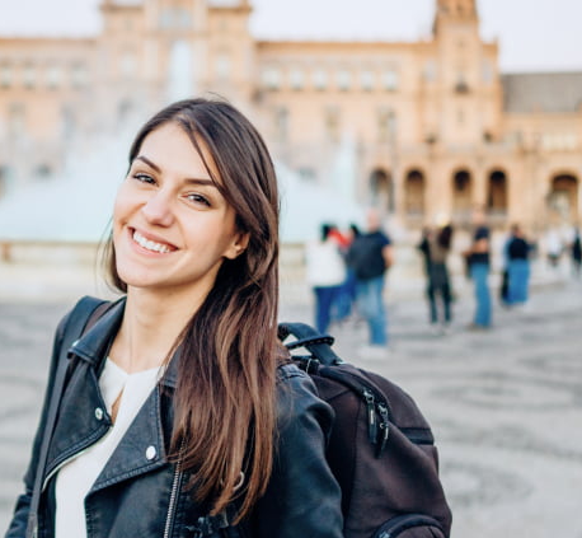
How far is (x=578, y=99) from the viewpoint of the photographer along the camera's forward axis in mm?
67323

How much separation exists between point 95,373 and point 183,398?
0.77 ft

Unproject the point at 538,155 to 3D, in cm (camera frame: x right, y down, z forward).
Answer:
(1777, -831, 5783)

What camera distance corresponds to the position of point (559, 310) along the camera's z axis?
42.7 feet

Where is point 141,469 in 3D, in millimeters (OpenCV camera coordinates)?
(-237, 316, 1221)

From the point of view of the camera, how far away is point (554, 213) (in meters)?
61.3

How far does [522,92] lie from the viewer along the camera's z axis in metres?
68.2

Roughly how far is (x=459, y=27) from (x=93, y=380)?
218ft

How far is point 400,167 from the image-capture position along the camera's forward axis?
2243 inches

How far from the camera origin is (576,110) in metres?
66.6

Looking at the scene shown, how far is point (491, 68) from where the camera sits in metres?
63.5

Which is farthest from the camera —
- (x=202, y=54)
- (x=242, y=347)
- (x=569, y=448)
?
(x=202, y=54)

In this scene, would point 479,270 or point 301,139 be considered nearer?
point 479,270

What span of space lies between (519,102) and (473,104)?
7.48 metres

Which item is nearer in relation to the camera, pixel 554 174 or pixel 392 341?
pixel 392 341

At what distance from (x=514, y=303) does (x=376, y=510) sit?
12.7 metres

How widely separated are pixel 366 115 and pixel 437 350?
56129mm

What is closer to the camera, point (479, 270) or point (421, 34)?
point (479, 270)

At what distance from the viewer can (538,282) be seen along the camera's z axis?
1755 cm

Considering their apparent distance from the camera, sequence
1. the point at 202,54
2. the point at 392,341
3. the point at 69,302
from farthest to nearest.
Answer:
the point at 202,54
the point at 69,302
the point at 392,341

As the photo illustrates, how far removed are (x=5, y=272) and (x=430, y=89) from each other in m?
54.1

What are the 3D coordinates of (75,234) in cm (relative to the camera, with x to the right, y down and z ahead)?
(-511, -81, 1780)

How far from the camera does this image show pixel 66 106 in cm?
5875
